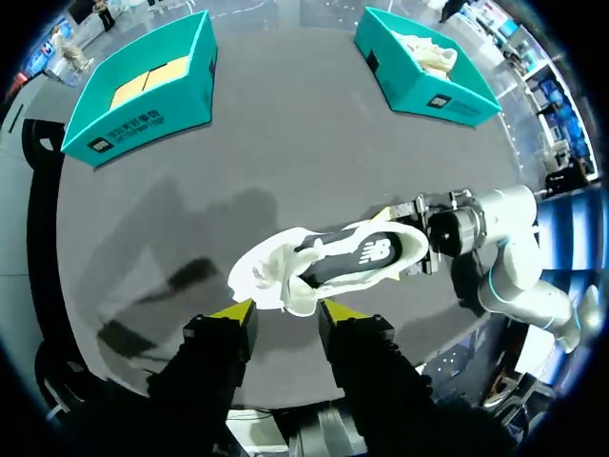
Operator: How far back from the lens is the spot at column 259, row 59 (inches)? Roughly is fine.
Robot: Around 14 inches
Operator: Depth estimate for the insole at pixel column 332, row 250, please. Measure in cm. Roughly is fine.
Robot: Around 25 centimeters
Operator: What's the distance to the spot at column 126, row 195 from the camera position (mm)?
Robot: Around 319 millimeters
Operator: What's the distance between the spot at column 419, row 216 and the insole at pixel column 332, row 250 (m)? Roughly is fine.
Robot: Around 0.17 meters
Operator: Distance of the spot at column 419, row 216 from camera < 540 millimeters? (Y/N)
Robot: Y
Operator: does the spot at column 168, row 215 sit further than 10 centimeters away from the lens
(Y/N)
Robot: Y
